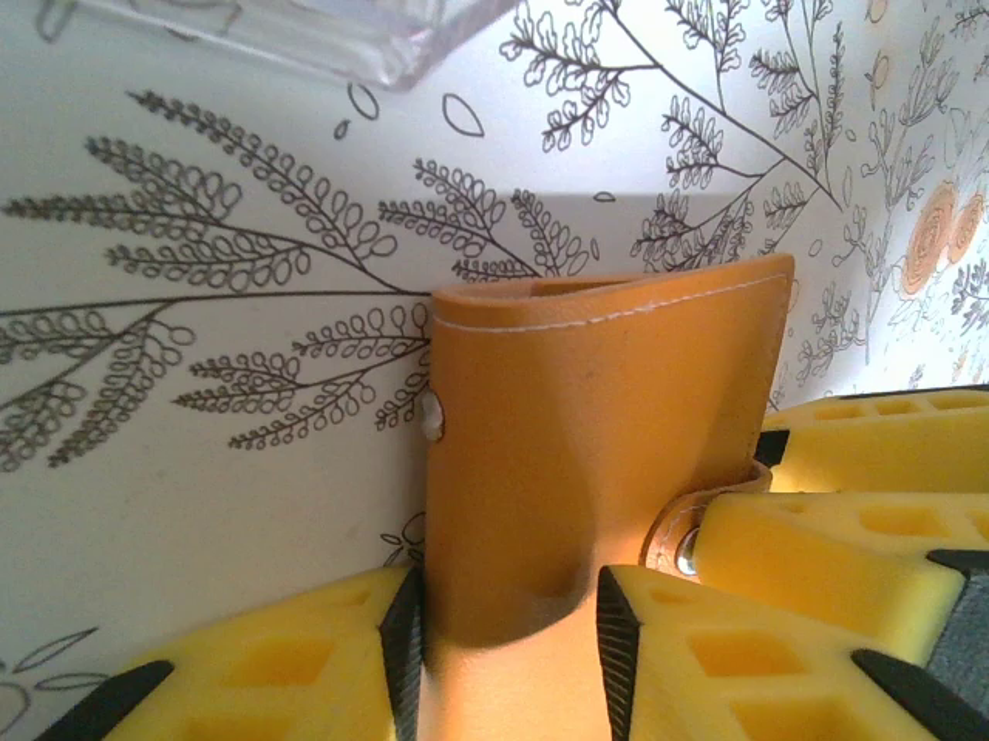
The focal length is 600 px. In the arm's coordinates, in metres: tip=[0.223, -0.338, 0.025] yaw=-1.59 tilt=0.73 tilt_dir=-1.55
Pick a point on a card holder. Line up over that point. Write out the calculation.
Card holder: at (587, 433)
Spot straight below the gripper: (511, 591)
Error right in the image ≈ 0.009 m
Error up in the image ≈ 0.027 m
Image right, in the arm's axes = (cos(yaw), sin(yaw)) = (cos(-1.59), sin(-1.59)) = (-0.019, -1.000)
Image up, in the arm's axes = (-sin(yaw), cos(yaw)) = (1.000, -0.019)
Move = error right × image right + error up × image up = 0.009 × (-0.019, -1.000) + 0.027 × (1.000, -0.019) = (0.027, -0.010) m
New position = tip + move = (0.223, -0.338) + (0.027, -0.010) = (0.250, -0.348) m
Distance to move = √(0.027² + (-0.010)²) = 0.029 m
Already lined up (within 0.02 m)? 0.029 ≥ 0.02, so no
